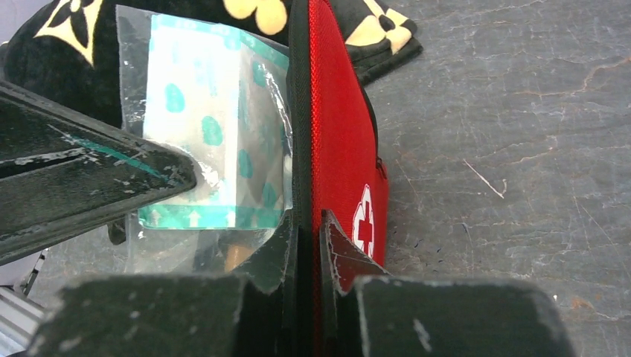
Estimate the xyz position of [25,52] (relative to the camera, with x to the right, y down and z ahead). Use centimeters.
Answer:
(-41.2, -18.2, 45.7)

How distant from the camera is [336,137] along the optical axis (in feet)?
0.52

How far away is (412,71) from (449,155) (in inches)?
5.85

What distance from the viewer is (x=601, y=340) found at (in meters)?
0.33

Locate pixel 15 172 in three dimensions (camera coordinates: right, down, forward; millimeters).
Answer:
(-92, -2, 99)

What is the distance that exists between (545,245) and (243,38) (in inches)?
15.96

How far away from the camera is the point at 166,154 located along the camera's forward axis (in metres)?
0.12

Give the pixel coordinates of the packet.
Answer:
[208, 126]

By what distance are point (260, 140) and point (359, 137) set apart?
90 millimetres

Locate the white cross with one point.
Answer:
[364,223]

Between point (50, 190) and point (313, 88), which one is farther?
point (313, 88)

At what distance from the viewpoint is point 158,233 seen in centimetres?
12.3

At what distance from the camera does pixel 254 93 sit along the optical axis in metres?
0.14

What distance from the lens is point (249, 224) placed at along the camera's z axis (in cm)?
13.1

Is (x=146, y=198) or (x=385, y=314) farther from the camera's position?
(x=146, y=198)

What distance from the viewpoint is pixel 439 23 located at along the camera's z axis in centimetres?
50.8

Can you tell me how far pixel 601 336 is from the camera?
333 mm

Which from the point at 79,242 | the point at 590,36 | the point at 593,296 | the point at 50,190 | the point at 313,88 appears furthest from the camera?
the point at 79,242

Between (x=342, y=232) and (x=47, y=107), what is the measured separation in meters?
0.10
